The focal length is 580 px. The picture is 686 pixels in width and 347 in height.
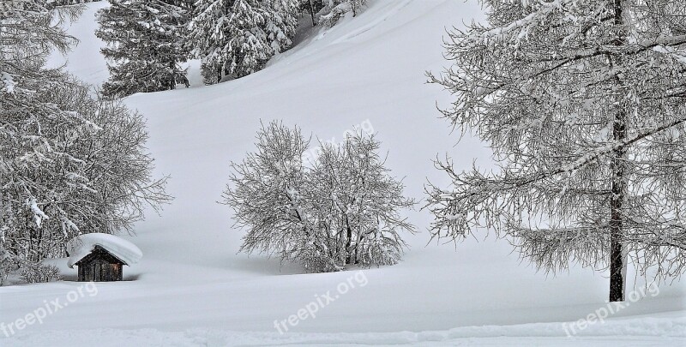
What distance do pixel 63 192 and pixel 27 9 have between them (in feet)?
15.9

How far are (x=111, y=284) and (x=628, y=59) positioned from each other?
12298 mm

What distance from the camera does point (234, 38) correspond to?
33.4 metres

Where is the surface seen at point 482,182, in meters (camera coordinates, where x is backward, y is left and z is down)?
(-7.16, -1.72, 0.11)

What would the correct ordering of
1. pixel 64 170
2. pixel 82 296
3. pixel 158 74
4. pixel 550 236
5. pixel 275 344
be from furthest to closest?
1. pixel 158 74
2. pixel 64 170
3. pixel 82 296
4. pixel 550 236
5. pixel 275 344

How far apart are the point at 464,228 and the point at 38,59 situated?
12617 millimetres

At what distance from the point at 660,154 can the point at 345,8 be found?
35.1m

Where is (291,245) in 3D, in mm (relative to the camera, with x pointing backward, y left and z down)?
(-16547, 1459, 2059)

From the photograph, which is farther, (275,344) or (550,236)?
(550,236)

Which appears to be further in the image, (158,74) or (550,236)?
(158,74)

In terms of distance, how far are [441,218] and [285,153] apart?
32.7ft

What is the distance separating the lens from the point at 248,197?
16.7 metres

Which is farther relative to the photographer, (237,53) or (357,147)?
(237,53)

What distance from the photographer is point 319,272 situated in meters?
16.0

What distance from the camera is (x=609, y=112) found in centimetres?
731

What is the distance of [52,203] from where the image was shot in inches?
522

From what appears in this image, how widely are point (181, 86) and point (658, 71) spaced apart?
36.0 m

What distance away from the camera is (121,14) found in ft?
106

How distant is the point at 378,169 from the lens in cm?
1736

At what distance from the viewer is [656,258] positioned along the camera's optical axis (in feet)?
22.0

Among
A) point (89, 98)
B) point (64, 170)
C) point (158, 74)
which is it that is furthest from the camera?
point (158, 74)

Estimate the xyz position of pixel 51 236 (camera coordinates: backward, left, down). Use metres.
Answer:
(-16.67, 8.39, 1.80)

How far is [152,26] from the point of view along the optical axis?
105ft
